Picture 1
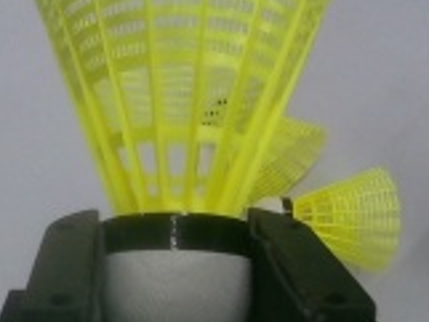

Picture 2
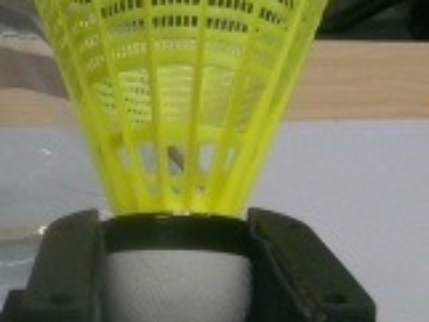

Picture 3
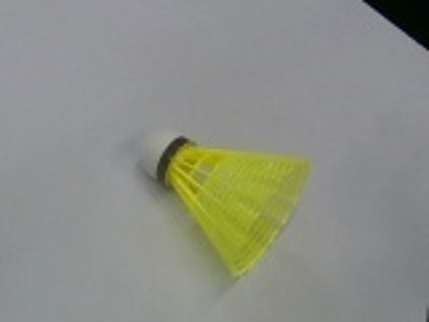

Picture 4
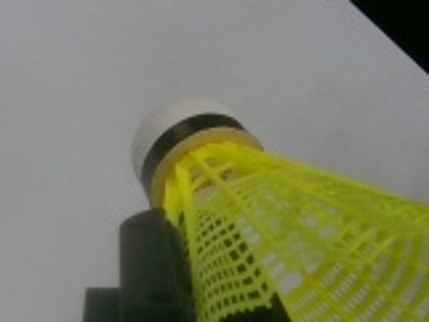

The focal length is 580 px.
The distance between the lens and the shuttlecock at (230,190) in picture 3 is 27 cm.
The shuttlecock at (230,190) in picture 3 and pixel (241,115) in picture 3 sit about 11 cm from each other.
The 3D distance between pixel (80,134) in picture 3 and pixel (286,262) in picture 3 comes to 13 cm.
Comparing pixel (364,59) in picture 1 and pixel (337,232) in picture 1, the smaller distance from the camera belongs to pixel (337,232) in picture 1.
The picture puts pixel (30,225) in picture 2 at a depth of 35 cm.
